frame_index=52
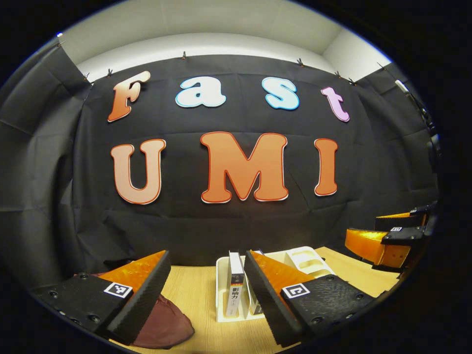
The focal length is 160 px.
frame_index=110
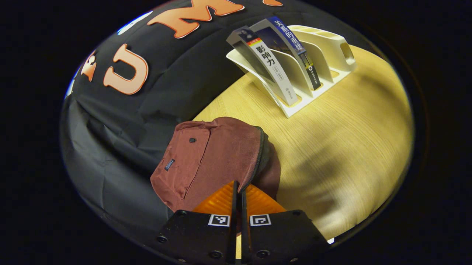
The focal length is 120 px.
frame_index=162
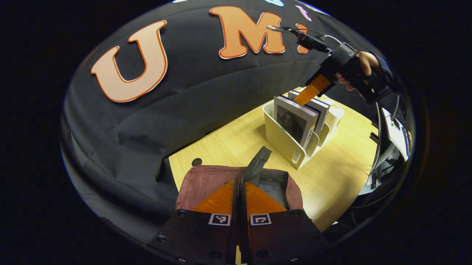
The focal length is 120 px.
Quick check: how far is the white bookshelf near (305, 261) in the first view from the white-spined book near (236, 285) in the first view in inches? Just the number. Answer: 10.8
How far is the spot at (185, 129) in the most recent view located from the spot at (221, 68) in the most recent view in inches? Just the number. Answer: 12.8
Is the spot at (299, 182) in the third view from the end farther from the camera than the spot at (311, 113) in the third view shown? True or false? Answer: True.
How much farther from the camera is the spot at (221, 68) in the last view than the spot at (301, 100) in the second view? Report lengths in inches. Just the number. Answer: 4.3
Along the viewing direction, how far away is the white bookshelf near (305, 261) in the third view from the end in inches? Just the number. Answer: 16.9
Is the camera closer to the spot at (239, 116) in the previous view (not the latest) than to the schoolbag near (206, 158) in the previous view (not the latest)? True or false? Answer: False.
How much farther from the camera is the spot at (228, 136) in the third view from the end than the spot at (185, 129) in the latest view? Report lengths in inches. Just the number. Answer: 5.1
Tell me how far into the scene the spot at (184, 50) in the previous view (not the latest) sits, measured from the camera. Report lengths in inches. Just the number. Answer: 13.3
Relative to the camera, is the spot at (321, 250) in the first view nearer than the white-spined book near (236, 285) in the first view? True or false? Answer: False.
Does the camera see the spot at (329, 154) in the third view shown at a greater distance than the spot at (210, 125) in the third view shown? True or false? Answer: False.
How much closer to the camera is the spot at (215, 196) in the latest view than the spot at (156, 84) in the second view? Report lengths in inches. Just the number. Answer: 12.8
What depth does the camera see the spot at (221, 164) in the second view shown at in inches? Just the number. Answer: 8.1
